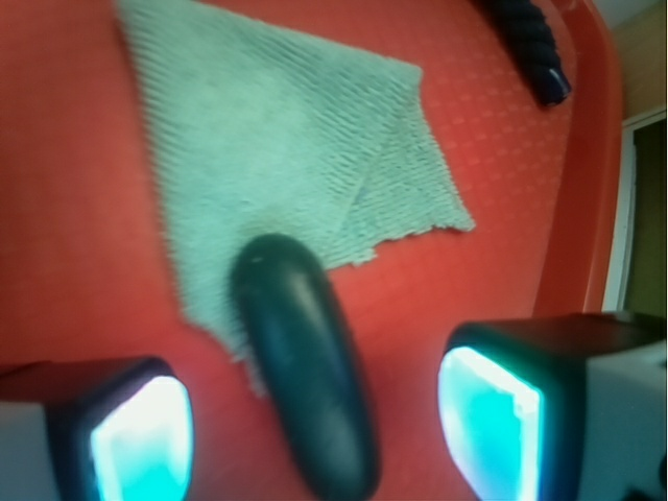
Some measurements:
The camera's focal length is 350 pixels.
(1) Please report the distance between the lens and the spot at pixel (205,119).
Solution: around 8.9 centimeters
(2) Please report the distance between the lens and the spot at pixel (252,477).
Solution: around 9.0 centimeters
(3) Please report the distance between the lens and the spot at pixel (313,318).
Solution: around 8.3 centimeters
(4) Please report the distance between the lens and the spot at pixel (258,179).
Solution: around 9.5 centimeters
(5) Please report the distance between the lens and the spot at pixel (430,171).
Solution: around 11.8 centimeters
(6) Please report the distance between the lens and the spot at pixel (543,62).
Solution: around 13.7 centimeters
